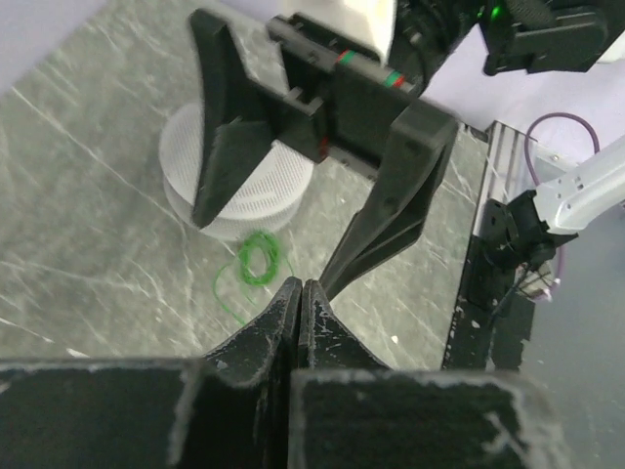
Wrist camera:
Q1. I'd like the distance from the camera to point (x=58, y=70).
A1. 62.6 centimeters

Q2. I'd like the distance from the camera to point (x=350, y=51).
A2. 18.6 centimeters

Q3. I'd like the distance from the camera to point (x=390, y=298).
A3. 59.5 centimeters

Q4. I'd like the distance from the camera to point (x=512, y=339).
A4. 60.9 centimeters

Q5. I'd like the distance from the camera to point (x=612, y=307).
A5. 68.2 centimeters

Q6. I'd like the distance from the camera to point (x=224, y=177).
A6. 25.6 centimeters

